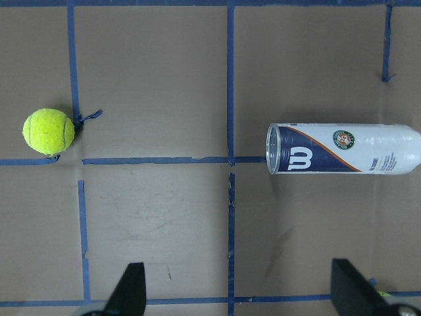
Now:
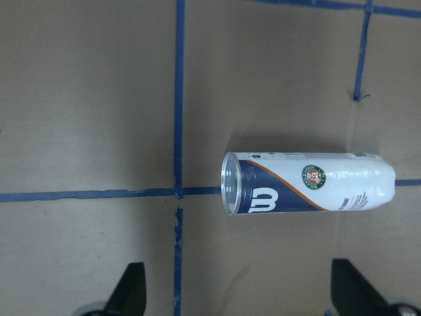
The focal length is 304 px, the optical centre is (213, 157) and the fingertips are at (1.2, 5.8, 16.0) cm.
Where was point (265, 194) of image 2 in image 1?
[301, 152]
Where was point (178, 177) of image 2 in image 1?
[231, 147]
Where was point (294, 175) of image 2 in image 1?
[326, 137]
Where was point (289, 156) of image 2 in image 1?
[322, 124]
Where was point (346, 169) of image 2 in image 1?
[374, 133]
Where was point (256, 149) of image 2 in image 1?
[296, 122]
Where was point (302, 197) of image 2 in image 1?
[333, 156]
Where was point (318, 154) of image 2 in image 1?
[349, 124]
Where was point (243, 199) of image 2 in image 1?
[282, 157]
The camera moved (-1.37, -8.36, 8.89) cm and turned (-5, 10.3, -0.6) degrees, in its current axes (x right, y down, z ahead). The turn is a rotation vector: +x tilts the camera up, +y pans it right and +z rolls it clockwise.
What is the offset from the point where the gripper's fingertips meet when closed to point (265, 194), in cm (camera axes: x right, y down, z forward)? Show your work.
In image 1: (301, 152)
Lens distortion: small
Without the rotation = (301, 152) rotated by (5, -10.3, 0.6) degrees = (245, 127)
Parallax in y = 127 - 194 = -67 px
Pixels from centre = 127 - 157 = -30 px
Depth = (focal length × move down - pixels from centre × move ahead) / parallax = (304 × (-8.36) - (-30) × 8.89) / (-67) = (-2541.44 - (-266.7)) / (-67) = -2274.74 / (-67) = 34.0 cm
Right of the camera = (x - centre x) × depth / focal length = (265 - 213) × 34.0 / 304 = 5.8 cm
Down from the camera = (y - centre y) × depth / focal length = (194 - 157) × 34.0 / 304 = 4.1 cm
Offset = (right, down, depth) - fingertips = (5.8, 4.1, 34.0) - (1.2, 5.8, 16.0) = (4.6, -1.7, 18.0) cm
Between the fingers? no
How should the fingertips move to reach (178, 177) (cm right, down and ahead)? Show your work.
In image 1: (231, 147)
Lens distortion: small
Without the rotation = (231, 147) rotated by (5, -10.3, 0.6) degrees = (176, 120)
Parallax in y = 120 - 177 = -57 px
Pixels from centre = 120 - 157 = -37 px
Depth = (focal length × move down - pixels from centre × move ahead) / parallax = (304 × (-8.36) - (-37) × 8.89) / (-57) = (-2541.44 - (-328.93)) / (-57) = -2212.51 / (-57) = 38.8 cm
Right of the camera = (x - centre x) × depth / focal length = (178 - 213) × 38.8 / 304 = -4.5 cm
Down from the camera = (y - centre y) × depth / focal length = (177 - 157) × 38.8 / 304 = 2.6 cm
Offset = (right, down, depth) - fingertips = (-4.5, 2.6, 38.8) - (1.2, 5.8, 16.0) = (-5.7, -3.2, 22.8) cm
Between the fingers? no
